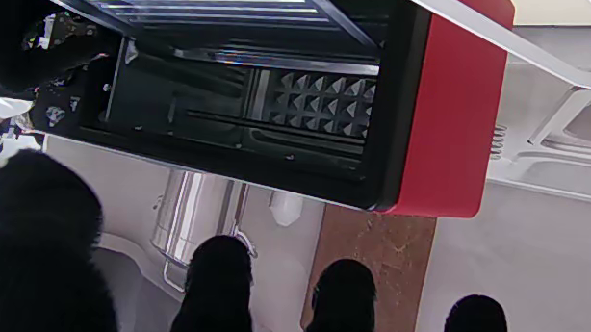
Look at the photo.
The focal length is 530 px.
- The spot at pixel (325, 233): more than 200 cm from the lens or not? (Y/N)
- N.
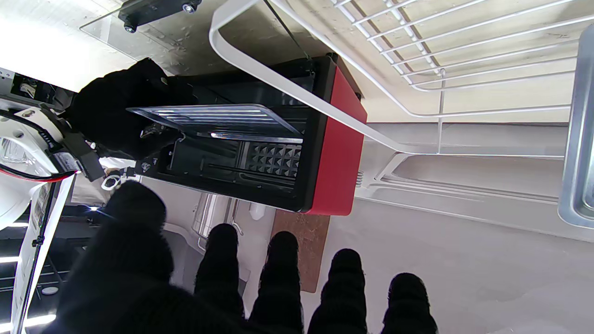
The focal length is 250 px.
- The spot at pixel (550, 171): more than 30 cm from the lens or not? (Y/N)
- Y.
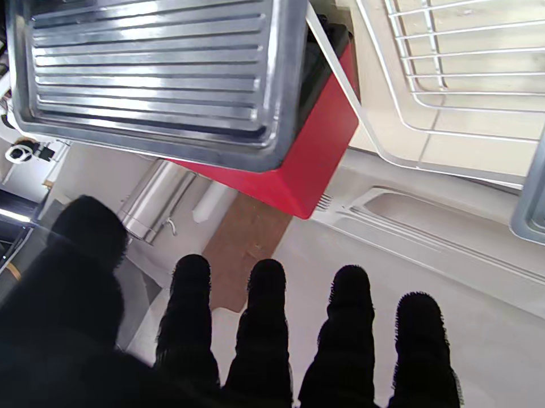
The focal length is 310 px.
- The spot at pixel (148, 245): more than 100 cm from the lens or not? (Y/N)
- N.
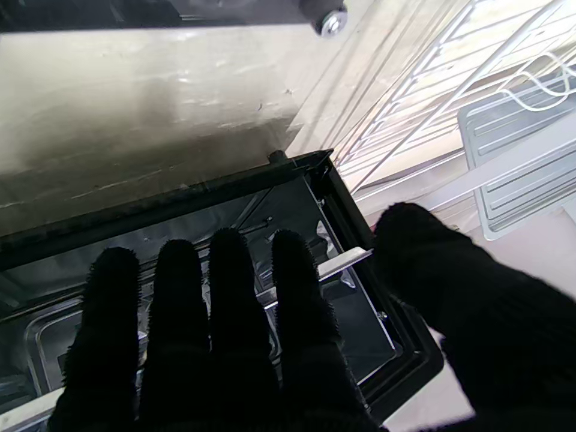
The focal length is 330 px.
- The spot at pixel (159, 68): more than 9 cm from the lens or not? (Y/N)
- Y.
